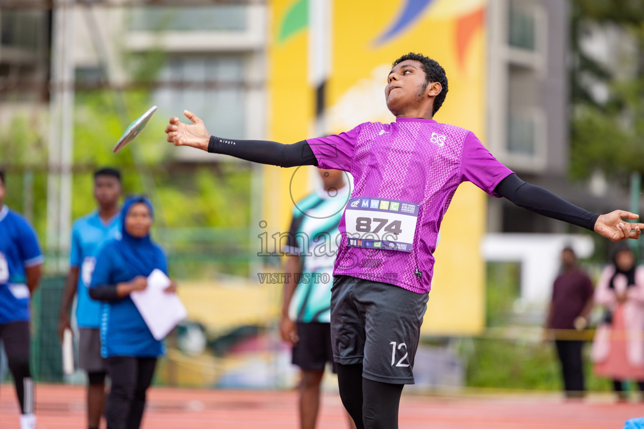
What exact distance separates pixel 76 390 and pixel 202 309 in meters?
2.45

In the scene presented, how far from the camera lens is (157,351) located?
1156cm

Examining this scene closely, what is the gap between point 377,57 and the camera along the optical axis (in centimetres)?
2576

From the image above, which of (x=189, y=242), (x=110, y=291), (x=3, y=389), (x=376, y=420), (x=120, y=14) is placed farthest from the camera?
(x=120, y=14)

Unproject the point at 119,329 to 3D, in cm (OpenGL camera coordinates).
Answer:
(-132, -75, -1136)

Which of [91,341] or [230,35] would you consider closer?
[91,341]

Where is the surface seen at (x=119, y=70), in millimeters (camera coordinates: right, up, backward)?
(-6609, 4683, -56895)

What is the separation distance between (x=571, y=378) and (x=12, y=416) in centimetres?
703

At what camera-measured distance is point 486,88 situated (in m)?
27.9

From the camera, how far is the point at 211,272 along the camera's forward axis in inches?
1024

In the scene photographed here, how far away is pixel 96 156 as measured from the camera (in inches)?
2001

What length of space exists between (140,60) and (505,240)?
16216 mm

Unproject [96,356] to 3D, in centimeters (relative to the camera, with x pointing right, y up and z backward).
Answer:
(-165, -104, -1276)

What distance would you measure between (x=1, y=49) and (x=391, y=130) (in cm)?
4946

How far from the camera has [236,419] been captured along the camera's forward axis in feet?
60.9

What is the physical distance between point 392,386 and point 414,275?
46 centimetres

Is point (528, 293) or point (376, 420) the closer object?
point (376, 420)

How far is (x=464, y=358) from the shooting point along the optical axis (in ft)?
94.3

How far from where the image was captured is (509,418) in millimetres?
18463

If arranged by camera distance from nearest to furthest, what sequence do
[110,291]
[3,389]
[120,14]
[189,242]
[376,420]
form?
1. [376,420]
2. [110,291]
3. [3,389]
4. [189,242]
5. [120,14]

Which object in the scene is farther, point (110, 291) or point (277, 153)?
point (110, 291)

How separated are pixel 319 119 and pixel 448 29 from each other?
7.60 ft

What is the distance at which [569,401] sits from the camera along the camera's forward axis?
2109 cm
